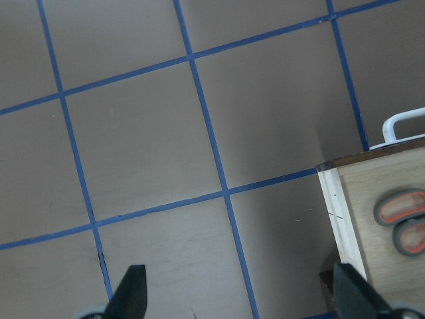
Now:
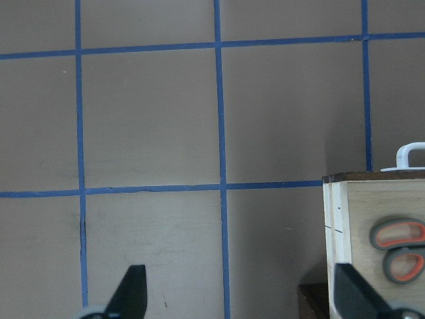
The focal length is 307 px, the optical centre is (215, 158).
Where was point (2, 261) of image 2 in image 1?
[35, 305]
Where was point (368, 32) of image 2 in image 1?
[335, 10]
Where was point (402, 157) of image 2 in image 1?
[387, 131]
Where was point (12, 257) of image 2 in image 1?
[43, 299]
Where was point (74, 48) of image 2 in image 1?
[56, 91]
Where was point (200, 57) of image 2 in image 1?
[176, 73]
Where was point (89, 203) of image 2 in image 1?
[102, 234]
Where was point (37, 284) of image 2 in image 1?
out of view
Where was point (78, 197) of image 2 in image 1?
[91, 230]
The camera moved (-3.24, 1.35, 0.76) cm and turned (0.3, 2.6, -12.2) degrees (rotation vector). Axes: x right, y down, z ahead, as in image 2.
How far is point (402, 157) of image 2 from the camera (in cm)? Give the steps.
In image 1: (387, 131)
Lens distortion: small
Corrected for the turn = (387, 131) rotated by (-0.3, -2.6, 12.2) degrees = (371, 168)
Disparity in x = 371 - 402 = -31 px
Pixels from centre = 371 - 215 = 156 px
Depth = (focal length * move right - pixels from centre * move ahead) / disparity = (307 * (-3.24) - 156 * 0.76) / (-31) = (-994.68 - 118.56) / (-31) = -1113.24 / (-31) = 35.9 cm
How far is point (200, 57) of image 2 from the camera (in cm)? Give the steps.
In image 1: (176, 73)
Lens distortion: small
Corrected for the turn = (176, 73) rotated by (-0.3, -2.6, 12.2) degrees = (181, 66)
Disparity in x = 181 - 200 = -19 px
Pixels from centre = 181 - 215 = -34 px
Depth = (focal length * move right - pixels from centre * move ahead) / disparity = (307 * (-3.24) - (-34) * 0.76) / (-19) = (-994.68 - (-25.84)) / (-19) = -968.84 / (-19) = 51.0 cm
